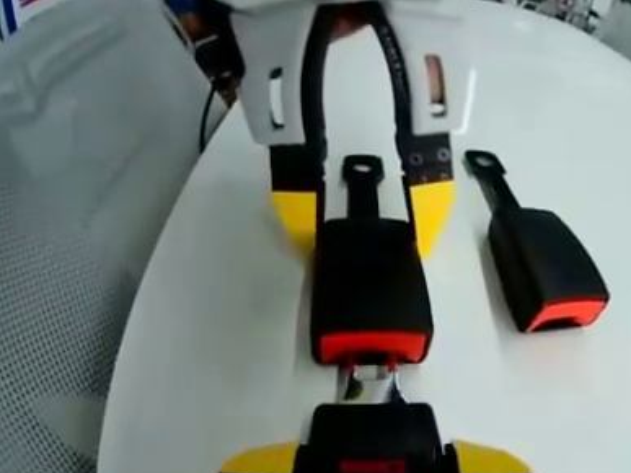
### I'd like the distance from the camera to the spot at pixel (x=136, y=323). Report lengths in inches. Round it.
7 inches

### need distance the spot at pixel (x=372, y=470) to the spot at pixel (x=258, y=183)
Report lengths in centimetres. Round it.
19 centimetres

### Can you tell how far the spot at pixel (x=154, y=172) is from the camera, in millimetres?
251 millimetres

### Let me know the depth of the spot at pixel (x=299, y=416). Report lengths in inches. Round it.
5 inches

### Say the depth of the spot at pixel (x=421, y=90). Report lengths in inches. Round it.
5 inches

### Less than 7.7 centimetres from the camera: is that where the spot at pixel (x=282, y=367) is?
nope

